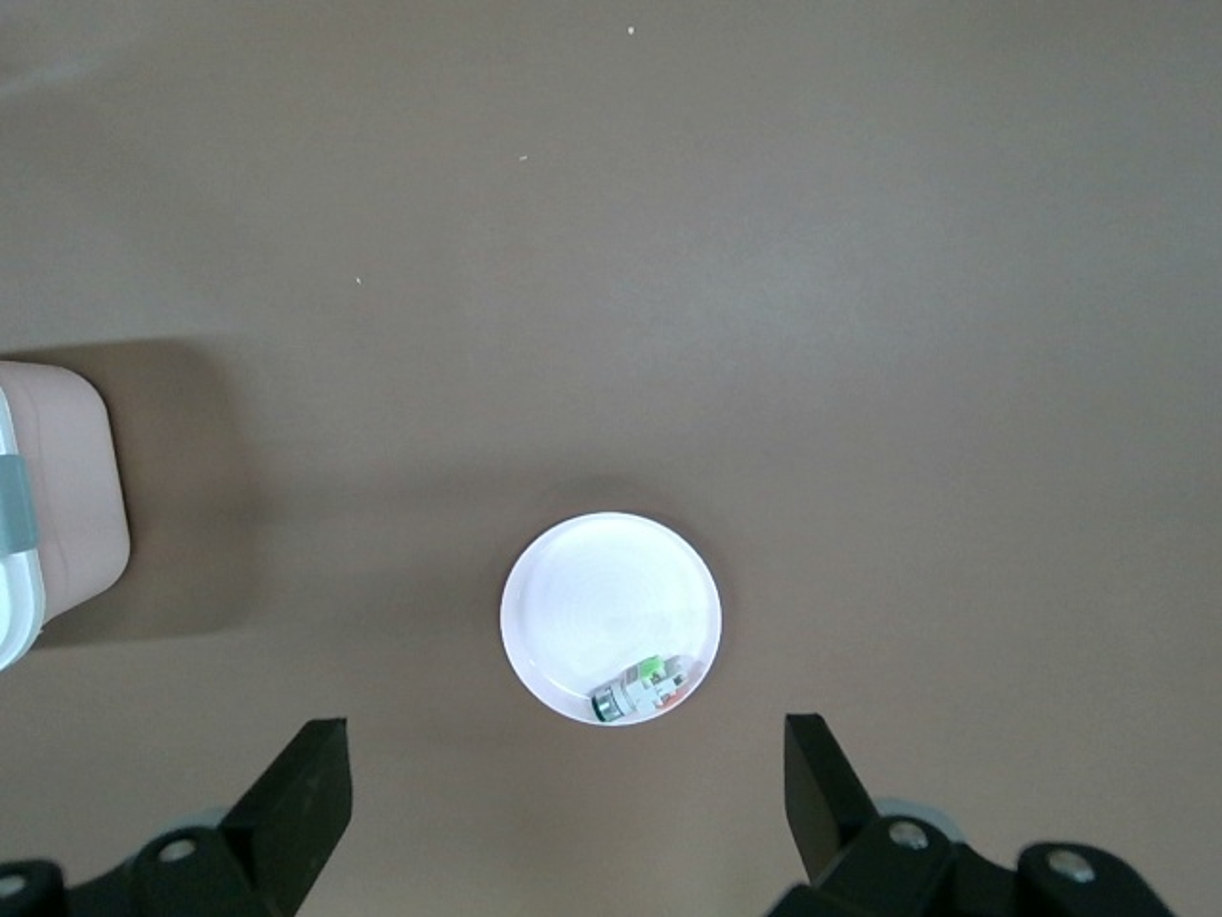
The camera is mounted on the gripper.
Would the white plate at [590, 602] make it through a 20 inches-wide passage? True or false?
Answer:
true
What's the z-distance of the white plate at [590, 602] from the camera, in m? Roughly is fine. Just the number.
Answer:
0.63
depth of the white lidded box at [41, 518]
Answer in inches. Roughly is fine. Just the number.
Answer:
20
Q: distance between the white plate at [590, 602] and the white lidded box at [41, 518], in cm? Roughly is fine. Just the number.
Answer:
40
